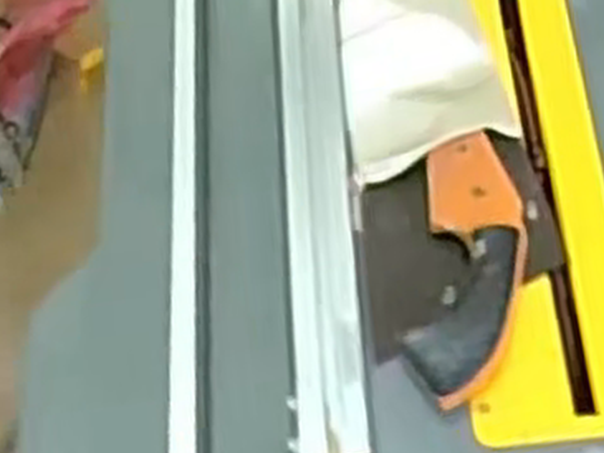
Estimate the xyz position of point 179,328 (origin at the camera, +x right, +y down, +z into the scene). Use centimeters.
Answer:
(-5.7, 4.8, 61.0)

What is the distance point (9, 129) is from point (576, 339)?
3.851 ft

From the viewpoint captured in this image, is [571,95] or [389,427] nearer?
[389,427]

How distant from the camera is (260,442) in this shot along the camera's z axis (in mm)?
633

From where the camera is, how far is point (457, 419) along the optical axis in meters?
0.63

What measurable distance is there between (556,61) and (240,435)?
291mm

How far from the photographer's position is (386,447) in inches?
24.71

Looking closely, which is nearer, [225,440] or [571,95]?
[225,440]

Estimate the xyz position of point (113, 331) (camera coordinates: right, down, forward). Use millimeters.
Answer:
(-95, 53, 661)

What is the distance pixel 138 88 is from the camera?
700mm

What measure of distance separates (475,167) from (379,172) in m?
0.05

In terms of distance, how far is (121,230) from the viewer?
2.211 feet

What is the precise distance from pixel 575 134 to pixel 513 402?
0.17 meters

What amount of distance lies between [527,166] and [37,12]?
1.13 m

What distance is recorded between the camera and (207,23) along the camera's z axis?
77.0 cm

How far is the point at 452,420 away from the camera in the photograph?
63.2 cm

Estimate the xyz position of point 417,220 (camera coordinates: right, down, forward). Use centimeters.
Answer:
(6.3, -0.3, 68.6)

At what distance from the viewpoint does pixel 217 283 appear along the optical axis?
0.68 metres

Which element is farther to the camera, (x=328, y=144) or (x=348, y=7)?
(x=348, y=7)

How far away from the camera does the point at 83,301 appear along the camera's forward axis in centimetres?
67.3

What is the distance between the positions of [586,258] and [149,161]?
0.24 meters
